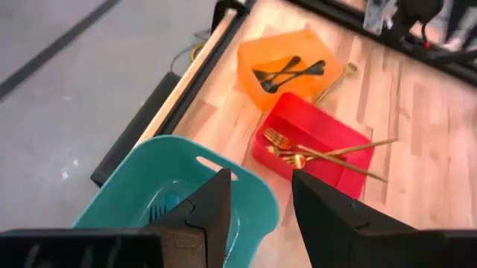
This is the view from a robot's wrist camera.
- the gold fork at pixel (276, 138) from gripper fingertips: 34.7 centimetres
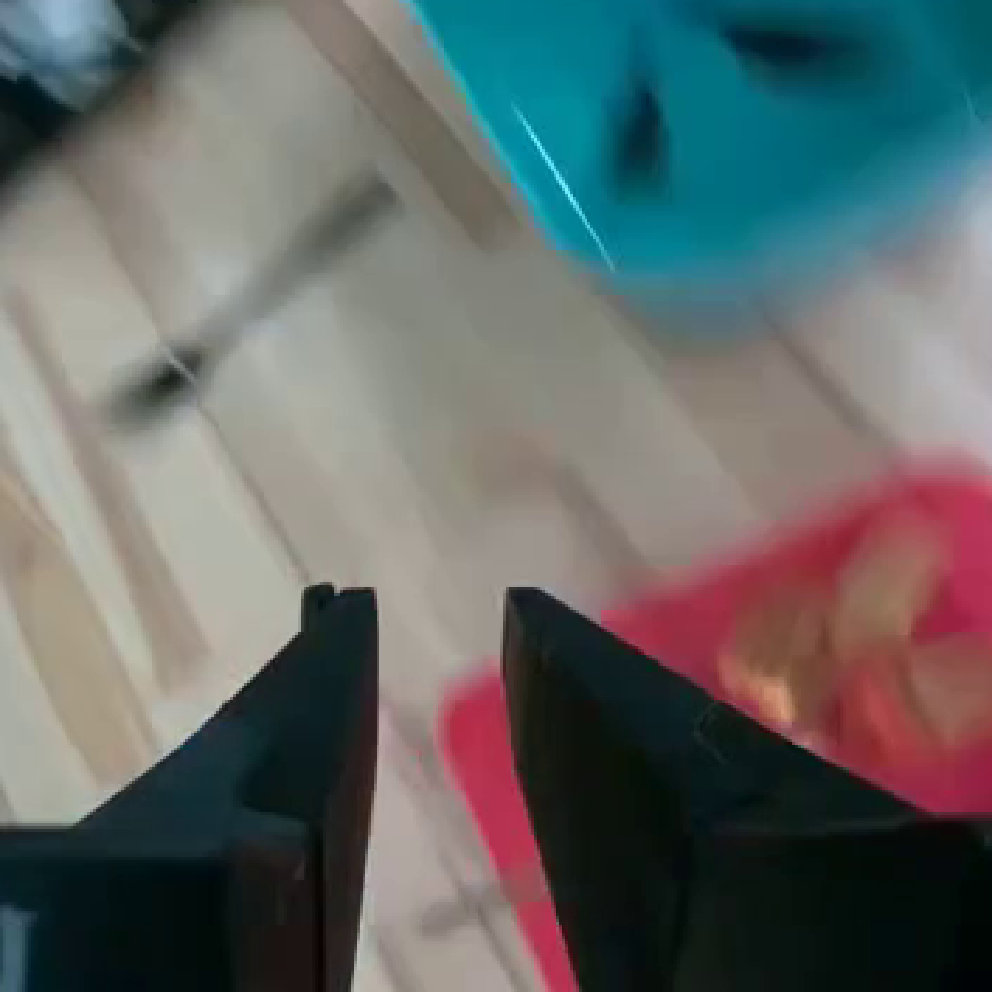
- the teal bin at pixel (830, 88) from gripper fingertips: 33.8 centimetres
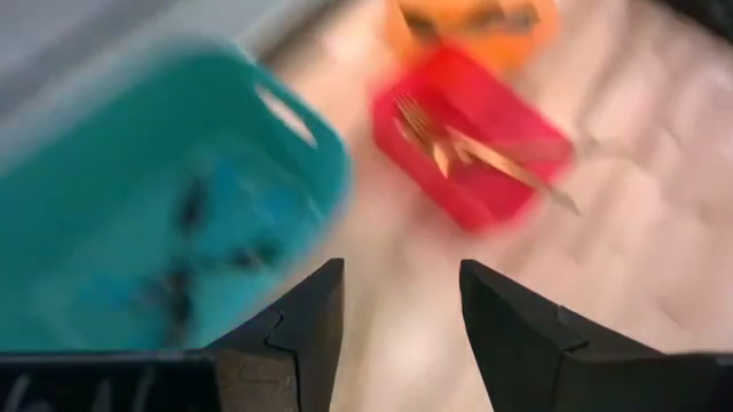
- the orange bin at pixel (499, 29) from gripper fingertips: 43.5 centimetres
